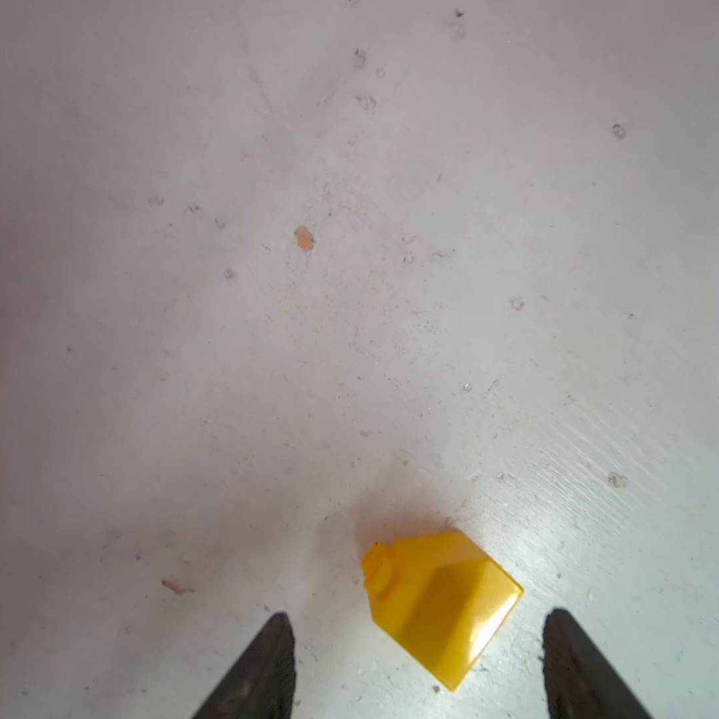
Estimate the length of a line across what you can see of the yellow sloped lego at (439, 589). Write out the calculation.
True size ≈ 3.1 cm
Edge pixels: (394, 640), (478, 547)
Apparent size = √((478 − 394)² + (640 − 547)²) = 125 px
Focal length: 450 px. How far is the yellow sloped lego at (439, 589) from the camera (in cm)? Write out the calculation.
Distance from the camera = focal length × true size / apparent size = 450 × 3.1 / 125 = 11.2 cm
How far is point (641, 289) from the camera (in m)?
0.166
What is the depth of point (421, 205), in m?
0.153
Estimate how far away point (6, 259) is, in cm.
12.9
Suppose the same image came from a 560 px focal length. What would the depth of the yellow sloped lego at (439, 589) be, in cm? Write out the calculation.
Distance from the camera = focal length × true size / apparent size = 560 × 3.1 / 125 = 13.9 cm
